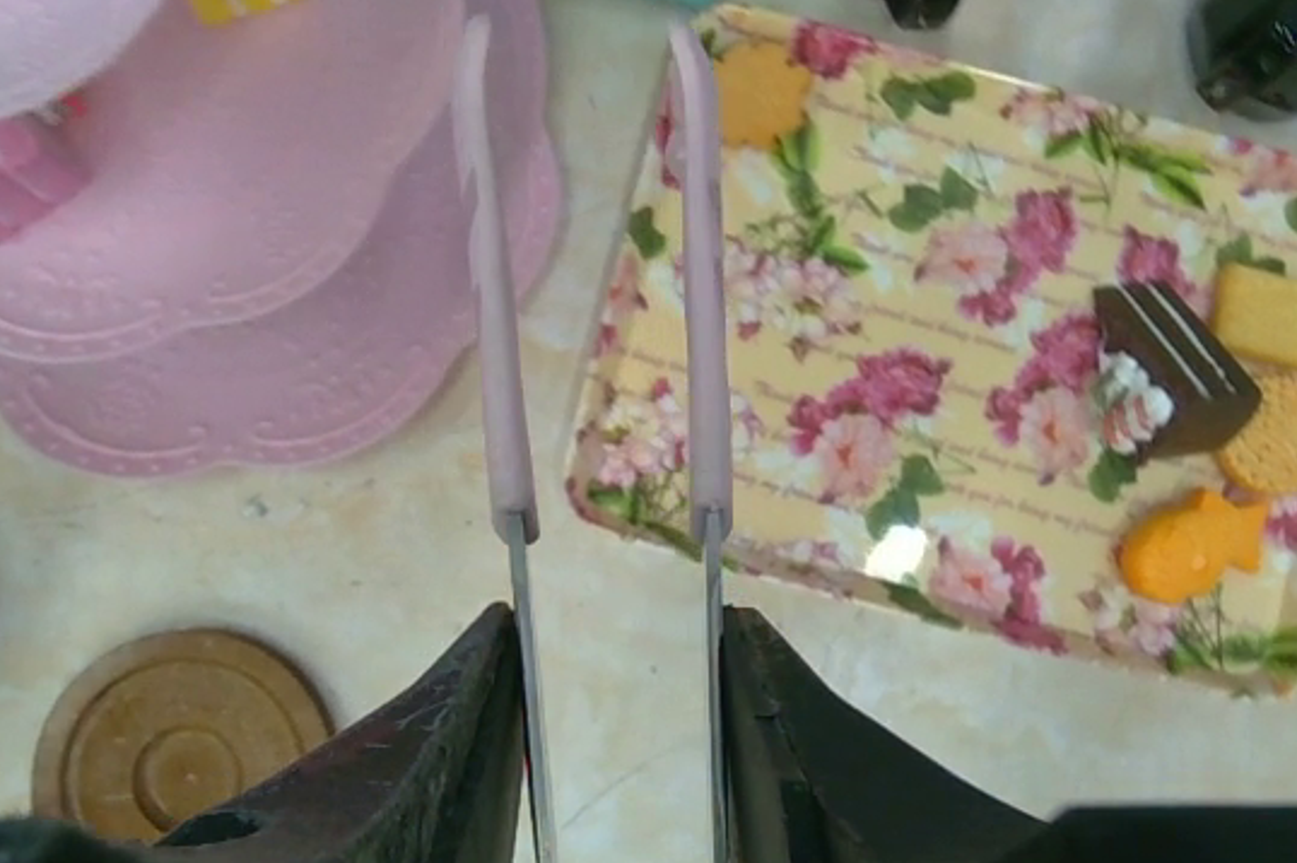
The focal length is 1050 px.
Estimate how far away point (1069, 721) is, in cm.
40.3
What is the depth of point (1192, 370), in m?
0.372
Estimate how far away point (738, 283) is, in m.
0.407
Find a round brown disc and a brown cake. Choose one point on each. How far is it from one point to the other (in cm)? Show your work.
Round brown disc: pixel (191, 714), depth ≈ 38.3 cm
Brown cake: pixel (1177, 394), depth ≈ 36.5 cm
Difference in the image plane ≈ 37.4 cm
Depth difference = 38.3 - 36.5 = 1.8 cm
Straight-line distance = √(difference in the image plane² + depth difference²) = √(37.4² + 1.8²) = 37.4 cm
